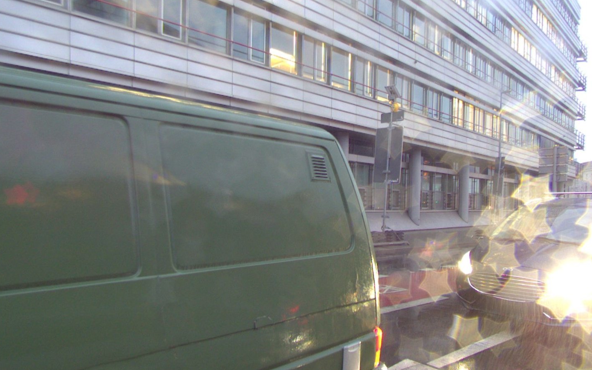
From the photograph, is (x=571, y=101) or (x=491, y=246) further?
(x=571, y=101)

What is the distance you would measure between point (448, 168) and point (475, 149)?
1871 mm

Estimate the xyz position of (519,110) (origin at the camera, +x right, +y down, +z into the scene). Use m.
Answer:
(16.07, -5.14, 29.96)

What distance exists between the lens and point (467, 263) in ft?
18.4

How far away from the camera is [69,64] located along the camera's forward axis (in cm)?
128

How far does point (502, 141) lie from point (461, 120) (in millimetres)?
5098

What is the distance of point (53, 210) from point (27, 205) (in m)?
0.08

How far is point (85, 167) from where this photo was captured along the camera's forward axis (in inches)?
46.9

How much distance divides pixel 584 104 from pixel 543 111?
1592 cm

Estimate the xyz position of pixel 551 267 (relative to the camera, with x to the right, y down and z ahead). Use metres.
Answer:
(2.94, 0.91, 4.71)

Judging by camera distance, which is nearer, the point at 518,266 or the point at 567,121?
the point at 518,266

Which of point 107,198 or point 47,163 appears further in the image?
point 107,198

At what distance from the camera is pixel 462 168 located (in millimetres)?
25631

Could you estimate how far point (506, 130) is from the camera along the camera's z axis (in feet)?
102

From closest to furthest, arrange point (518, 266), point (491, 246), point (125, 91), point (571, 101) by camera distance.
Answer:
1. point (125, 91)
2. point (518, 266)
3. point (491, 246)
4. point (571, 101)

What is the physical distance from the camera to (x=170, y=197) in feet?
4.28

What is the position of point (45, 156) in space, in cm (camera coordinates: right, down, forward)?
(-69, -7, 113)

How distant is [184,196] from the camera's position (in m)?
1.35

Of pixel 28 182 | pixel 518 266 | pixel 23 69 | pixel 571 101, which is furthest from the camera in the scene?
pixel 571 101

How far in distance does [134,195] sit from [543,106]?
4027 centimetres

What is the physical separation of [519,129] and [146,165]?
1346 inches

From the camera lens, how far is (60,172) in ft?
3.82

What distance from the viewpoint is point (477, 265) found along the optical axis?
5.33 m
